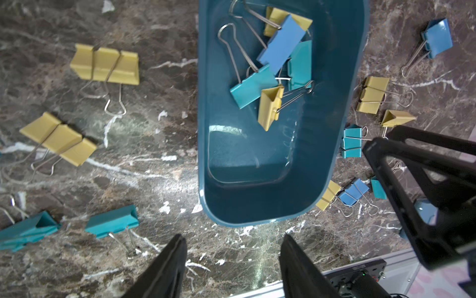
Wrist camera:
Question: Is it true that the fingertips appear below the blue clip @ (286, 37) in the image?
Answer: Yep.

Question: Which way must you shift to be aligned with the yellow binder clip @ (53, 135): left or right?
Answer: Left.

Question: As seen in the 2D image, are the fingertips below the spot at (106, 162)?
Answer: Yep.

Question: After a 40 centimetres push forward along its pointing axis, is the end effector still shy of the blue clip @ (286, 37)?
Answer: Nope.

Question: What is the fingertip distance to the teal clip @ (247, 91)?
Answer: 15.1 centimetres.

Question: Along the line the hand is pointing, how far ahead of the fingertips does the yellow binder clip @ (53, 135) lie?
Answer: 8.6 centimetres.

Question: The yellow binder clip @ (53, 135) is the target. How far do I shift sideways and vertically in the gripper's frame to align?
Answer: 17.2 centimetres left and 2.6 centimetres up.

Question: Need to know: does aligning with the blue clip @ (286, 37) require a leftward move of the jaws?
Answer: Nope.

